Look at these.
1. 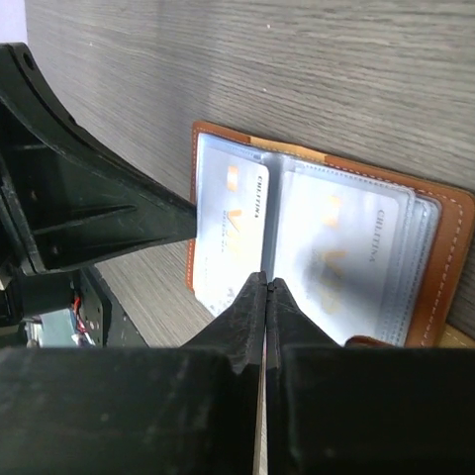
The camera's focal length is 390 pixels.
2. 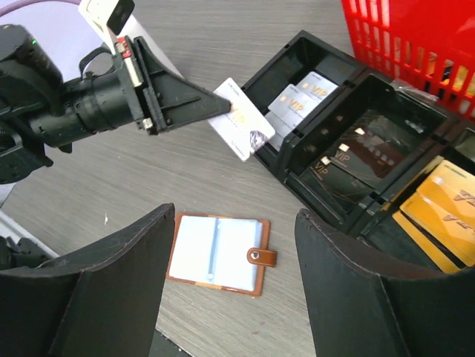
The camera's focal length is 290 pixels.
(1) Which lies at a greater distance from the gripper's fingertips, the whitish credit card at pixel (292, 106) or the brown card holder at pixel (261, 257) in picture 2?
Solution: the whitish credit card
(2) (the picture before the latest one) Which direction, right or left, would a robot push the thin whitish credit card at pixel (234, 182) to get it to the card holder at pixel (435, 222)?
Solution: right
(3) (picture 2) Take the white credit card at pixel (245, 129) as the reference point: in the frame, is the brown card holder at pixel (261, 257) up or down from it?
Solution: down
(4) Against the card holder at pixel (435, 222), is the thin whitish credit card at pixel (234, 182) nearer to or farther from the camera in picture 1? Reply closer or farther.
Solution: farther
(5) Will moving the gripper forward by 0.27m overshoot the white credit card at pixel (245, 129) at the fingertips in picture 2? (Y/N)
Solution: Y
